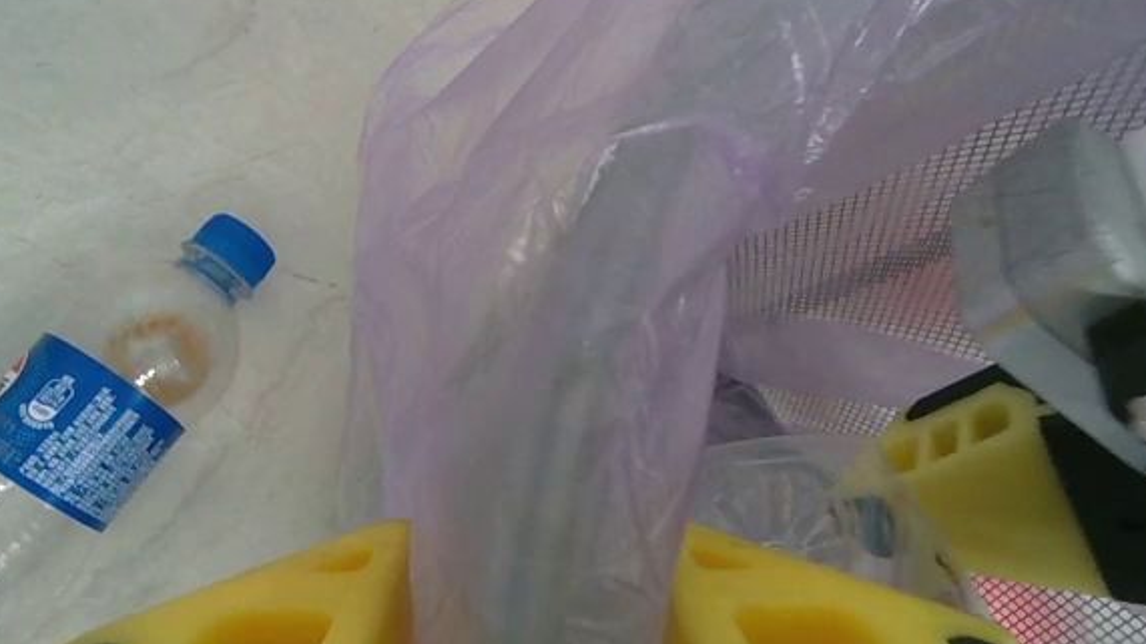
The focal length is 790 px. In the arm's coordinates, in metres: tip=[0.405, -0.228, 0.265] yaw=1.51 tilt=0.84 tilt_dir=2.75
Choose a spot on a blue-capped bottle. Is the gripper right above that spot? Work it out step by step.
Blue-capped bottle: pixel (85, 416)
Spot straight below the gripper: (529, 561)
Offset right in the picture ≈ -0.079 m
Offset up in the picture ≈ 0.038 m
Picture right, in the arm's axes = (cos(yaw), sin(yaw)) = (cos(1.51), sin(1.51)) = (0.061, 0.998)
Picture up, in the arm's axes = (-sin(yaw), cos(yaw)) = (-0.998, 0.061)
Move = offset right × picture right + offset up × picture up = -0.079 × (0.061, 0.998) + 0.038 × (-0.998, 0.061) = (-0.043, -0.077) m
Goal = tip + move = (0.405, -0.228) + (-0.043, -0.077) = (0.362, -0.305) m
Length of the move = √((-0.043)² + (-0.077)²) = 0.088 m
Lined up (within 0.02 m)? 0.088 ≥ 0.02, so no
